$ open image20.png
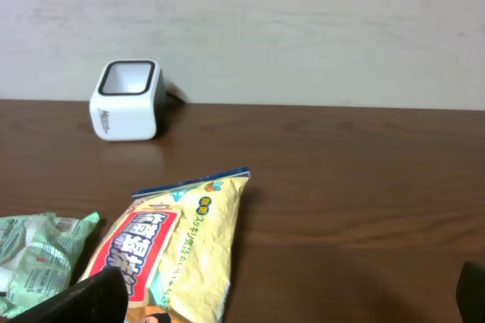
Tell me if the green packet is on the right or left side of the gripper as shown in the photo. Left.
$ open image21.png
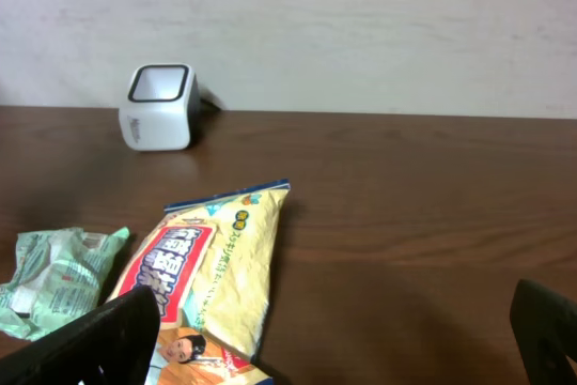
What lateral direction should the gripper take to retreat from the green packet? Right.
